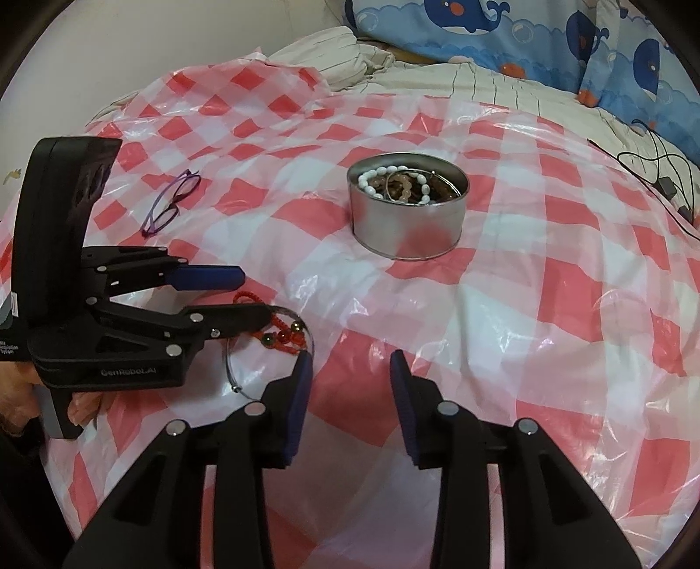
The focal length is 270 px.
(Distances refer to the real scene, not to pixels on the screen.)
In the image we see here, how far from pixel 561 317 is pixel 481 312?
0.059 meters

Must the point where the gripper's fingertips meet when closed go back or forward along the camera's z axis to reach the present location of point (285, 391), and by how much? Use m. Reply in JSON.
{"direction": "back", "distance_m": 0.039}

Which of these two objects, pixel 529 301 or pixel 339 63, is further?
pixel 339 63

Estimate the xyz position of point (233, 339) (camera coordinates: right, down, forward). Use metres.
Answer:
(-0.077, 0.030, 0.163)

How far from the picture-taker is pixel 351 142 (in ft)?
1.013

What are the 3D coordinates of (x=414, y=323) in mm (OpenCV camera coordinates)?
(38, 18, 156)

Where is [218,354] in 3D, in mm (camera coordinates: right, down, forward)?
(-85, 40, 156)

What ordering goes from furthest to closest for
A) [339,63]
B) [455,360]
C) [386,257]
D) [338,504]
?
[339,63], [386,257], [455,360], [338,504]

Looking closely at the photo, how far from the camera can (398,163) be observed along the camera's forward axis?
23.0 centimetres

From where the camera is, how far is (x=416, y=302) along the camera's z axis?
0.546 feet

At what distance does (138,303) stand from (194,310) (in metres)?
0.138

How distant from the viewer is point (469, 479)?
0.050 metres

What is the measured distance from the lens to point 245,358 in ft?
0.514

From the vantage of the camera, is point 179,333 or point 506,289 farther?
point 506,289

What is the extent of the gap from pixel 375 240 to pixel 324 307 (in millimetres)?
68

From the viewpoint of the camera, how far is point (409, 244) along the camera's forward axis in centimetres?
19.2

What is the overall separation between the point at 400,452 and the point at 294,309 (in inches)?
4.39

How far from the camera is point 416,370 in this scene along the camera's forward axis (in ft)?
0.452

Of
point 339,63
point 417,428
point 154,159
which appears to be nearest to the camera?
point 417,428

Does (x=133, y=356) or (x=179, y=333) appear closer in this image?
(x=133, y=356)

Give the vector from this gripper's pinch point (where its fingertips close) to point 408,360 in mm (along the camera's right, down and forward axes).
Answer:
(30, 1, 13)

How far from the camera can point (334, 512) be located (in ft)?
0.314

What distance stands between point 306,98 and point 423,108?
25.9 centimetres

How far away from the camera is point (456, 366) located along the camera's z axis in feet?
0.440

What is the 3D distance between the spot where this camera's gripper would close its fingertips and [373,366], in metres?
0.020

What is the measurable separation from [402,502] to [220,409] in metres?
0.111

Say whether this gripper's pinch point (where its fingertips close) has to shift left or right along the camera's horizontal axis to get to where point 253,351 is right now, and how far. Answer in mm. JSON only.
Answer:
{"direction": "left", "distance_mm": 63}
